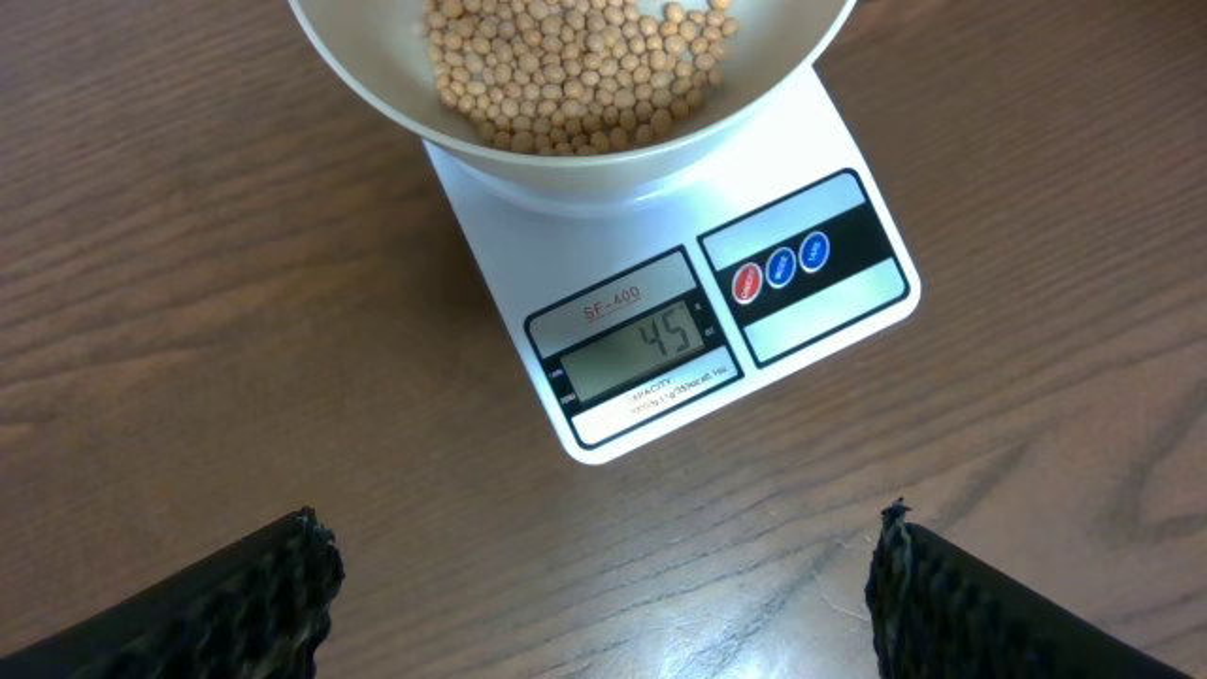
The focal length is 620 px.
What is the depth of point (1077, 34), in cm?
26.4
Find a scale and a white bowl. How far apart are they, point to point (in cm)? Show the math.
Scale: at (681, 289), depth ~ 23.3 cm
White bowl: at (363, 31), depth ~ 19.4 cm
Difference across the image ~ 13.3 cm
Depth difference = 23.3 - 19.4 = 3.9 cm
Distance = sqrt(difference across the image**2 + depth difference**2) = sqrt(13.3**2 + 3.9**2) = 13.9 cm
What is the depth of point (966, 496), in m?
0.238
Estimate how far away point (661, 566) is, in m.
0.239
